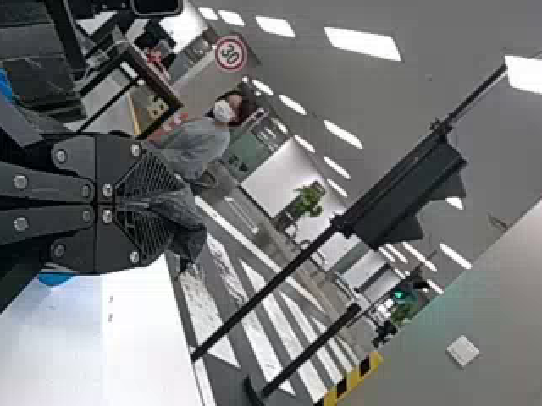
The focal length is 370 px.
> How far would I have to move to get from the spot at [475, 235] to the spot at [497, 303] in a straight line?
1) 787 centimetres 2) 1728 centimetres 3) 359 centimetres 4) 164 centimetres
3)
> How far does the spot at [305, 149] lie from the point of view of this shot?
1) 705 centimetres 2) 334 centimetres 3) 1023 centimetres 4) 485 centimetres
1)
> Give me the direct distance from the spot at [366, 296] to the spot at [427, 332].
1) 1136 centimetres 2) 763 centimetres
2)
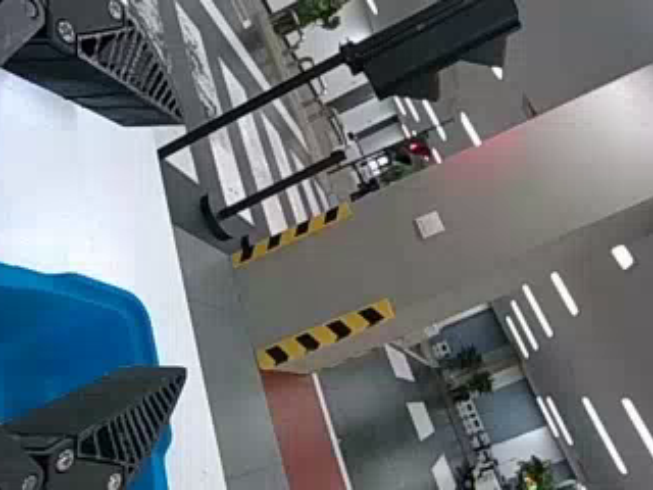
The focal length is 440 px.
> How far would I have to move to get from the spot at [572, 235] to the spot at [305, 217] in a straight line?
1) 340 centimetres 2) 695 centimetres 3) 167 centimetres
1)
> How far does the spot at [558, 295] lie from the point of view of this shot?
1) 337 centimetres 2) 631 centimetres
2)
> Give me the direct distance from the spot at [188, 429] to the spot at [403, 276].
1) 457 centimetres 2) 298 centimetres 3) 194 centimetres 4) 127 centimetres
3)
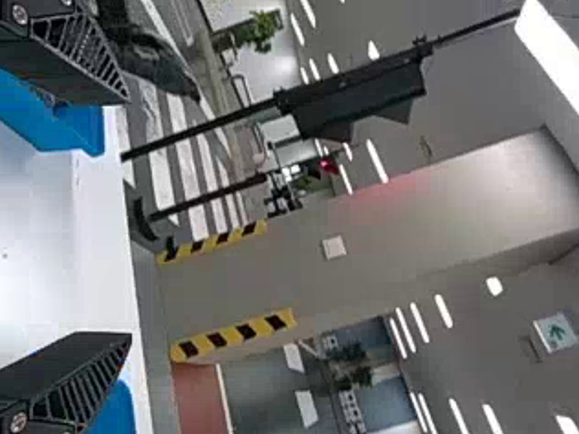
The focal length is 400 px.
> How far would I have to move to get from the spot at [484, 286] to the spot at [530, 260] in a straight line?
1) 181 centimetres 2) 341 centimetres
1)
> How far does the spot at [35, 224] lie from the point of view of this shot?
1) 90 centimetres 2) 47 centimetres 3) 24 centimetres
2)
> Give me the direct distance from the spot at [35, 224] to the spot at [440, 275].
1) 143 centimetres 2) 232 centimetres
2)
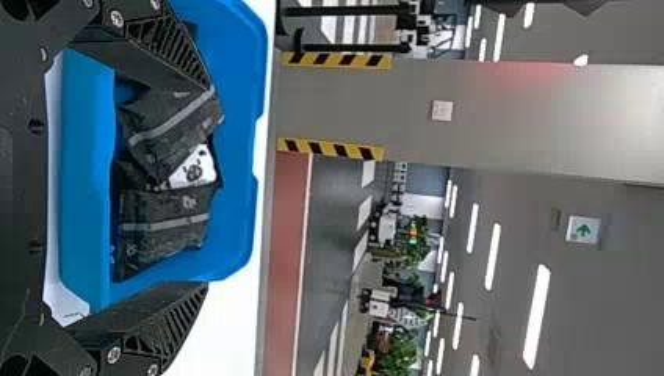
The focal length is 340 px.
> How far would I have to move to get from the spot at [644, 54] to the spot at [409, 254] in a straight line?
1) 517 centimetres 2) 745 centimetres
2)
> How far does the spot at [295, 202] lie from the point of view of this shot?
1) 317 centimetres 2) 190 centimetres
1)
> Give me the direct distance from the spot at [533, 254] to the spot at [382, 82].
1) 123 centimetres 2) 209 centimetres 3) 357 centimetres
3)
